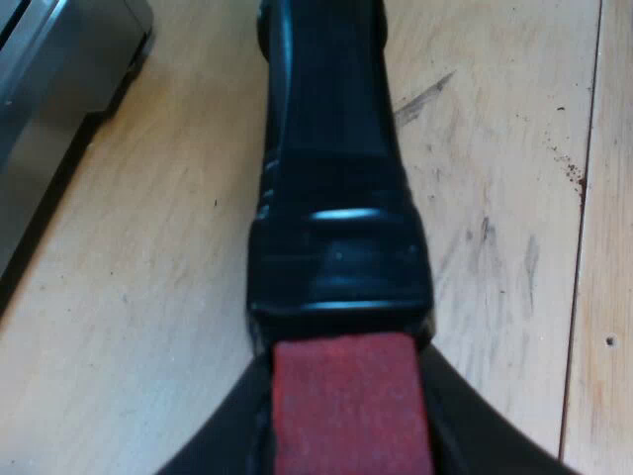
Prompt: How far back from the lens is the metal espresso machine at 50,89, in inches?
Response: 10.6

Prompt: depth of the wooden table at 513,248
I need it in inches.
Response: 11.2

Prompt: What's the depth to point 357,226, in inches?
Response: 3.5

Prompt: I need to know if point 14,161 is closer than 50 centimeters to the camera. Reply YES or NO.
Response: YES.

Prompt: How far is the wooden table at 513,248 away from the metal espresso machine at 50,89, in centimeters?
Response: 22.3

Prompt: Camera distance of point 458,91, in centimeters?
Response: 32.7

